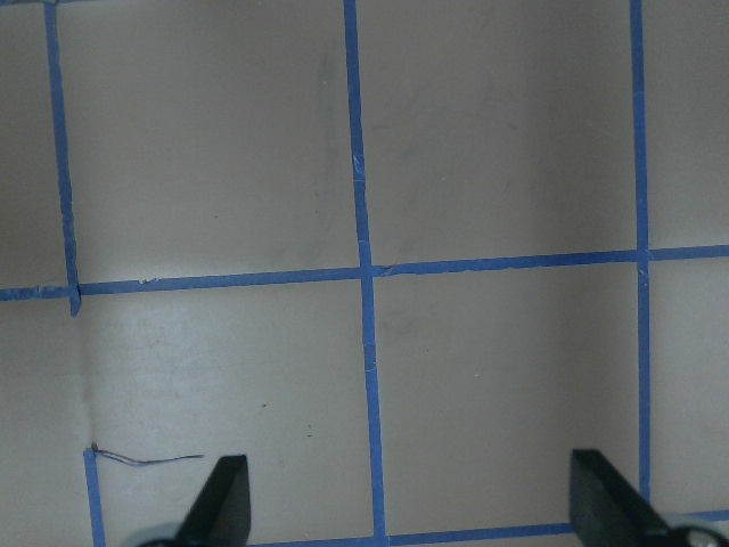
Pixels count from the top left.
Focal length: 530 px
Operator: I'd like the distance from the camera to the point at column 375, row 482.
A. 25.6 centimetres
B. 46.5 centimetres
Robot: B
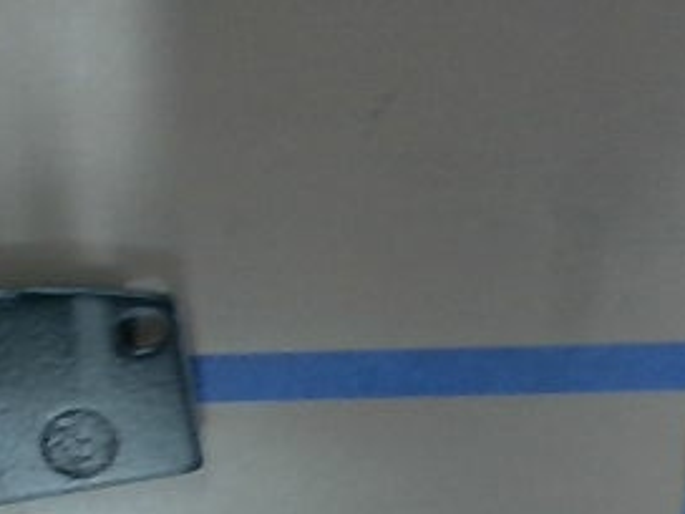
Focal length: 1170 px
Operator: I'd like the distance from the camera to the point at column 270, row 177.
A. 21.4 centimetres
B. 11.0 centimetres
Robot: A
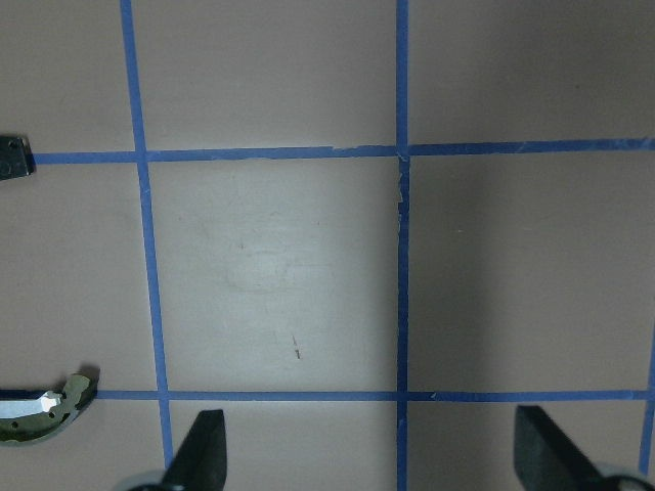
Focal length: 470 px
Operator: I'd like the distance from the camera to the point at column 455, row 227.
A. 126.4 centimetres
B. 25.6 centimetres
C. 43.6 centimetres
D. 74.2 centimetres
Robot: C
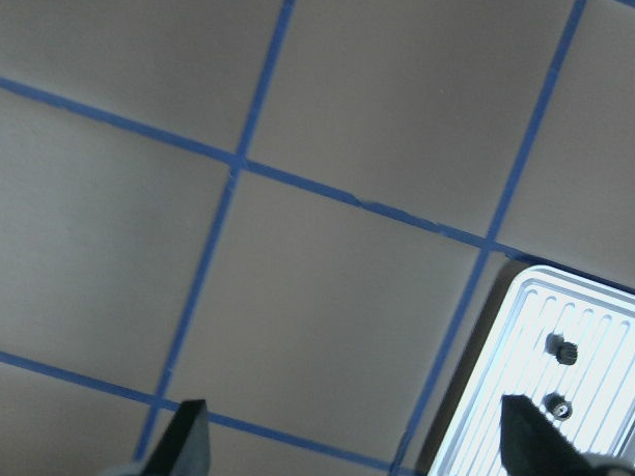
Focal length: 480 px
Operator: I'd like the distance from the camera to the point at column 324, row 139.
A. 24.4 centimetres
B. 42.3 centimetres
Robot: B
